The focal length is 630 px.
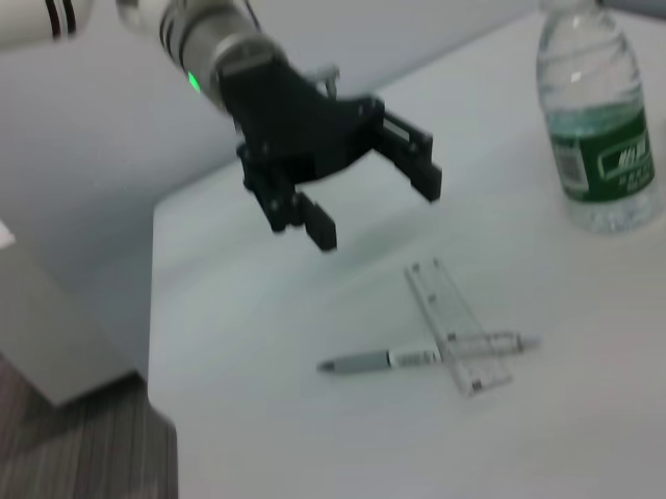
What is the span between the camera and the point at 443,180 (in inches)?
22.88

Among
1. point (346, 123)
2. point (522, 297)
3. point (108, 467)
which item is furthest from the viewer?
point (108, 467)

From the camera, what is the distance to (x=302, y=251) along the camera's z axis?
581 millimetres

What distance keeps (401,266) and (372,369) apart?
109 mm

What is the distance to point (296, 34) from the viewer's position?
779 millimetres

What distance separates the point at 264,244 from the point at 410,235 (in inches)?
6.26

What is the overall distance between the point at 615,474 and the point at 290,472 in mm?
181

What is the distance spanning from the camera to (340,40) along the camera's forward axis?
79.6cm

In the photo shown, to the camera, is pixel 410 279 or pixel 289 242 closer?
pixel 410 279

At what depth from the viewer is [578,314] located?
39.1 centimetres

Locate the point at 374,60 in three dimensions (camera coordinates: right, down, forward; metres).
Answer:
(0.044, -0.248, 0.821)

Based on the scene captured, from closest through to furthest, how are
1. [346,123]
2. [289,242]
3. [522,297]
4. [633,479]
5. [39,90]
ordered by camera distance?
1. [633,479]
2. [346,123]
3. [522,297]
4. [289,242]
5. [39,90]

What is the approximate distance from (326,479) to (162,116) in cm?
54.6

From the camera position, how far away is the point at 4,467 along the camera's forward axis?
1.81m

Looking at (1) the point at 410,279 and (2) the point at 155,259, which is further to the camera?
(2) the point at 155,259

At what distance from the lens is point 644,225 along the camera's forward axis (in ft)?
1.41

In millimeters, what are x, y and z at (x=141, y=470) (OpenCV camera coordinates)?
(-494, 544, 1578)

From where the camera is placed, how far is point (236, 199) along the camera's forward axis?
2.397ft

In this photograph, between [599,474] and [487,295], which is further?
[487,295]

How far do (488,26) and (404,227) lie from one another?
423 mm

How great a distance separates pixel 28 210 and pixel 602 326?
679mm

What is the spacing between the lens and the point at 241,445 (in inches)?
16.33

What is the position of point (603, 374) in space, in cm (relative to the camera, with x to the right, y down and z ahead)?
(14.4, 6.8, 34.9)
